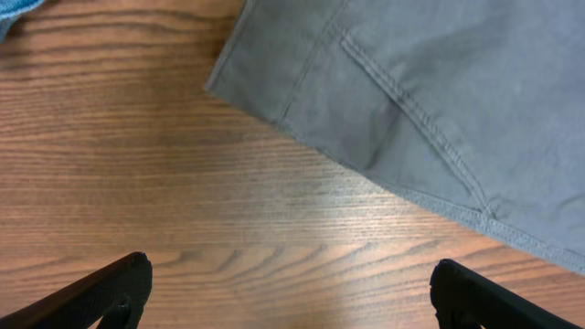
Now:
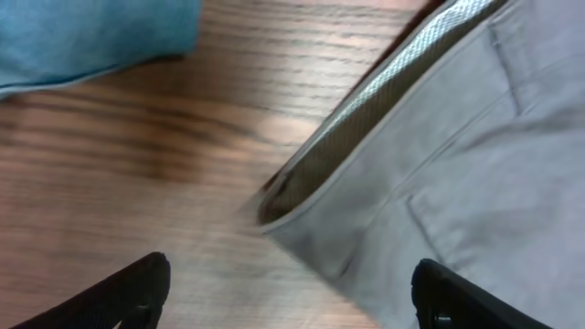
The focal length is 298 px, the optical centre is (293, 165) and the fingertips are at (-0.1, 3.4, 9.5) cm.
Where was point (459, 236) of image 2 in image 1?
[402, 69]
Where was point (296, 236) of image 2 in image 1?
[230, 90]
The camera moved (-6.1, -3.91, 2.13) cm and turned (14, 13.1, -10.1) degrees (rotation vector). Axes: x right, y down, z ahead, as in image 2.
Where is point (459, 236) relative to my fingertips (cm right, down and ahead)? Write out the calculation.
In image 1: (402, 69)
Lens distortion: small
Corrected for the turn = (402, 69) rotated by (-14, -13.1, 10.1) degrees = (334, 161)
Disparity in x = 334 - 459 = -125 px
Pixels from centre = 334 - 293 = 41 px
Depth = (focal length * move right - pixels from centre * move ahead) / disparity = (298 * (-6.1) - 41 * 2.13) / (-125) = (-1817.8 - 87.33) / (-125) = -1905.13 / (-125) = 15.2 cm
Right of the camera = (x - centre x) * depth / focal length = (459 - 293) * 15.2 / 298 = 8.5 cm
Down from the camera = (y - centre y) * depth / focal length = (236 - 165) * 15.2 / 298 = 3.6 cm
Offset = (right, down, depth) - fingertips = (8.5, 3.6, 15.2) - (-0.1, 3.4, 9.5) = (8.6, 0.2, 5.7) cm
Would the fingertips close on that exact spot? no
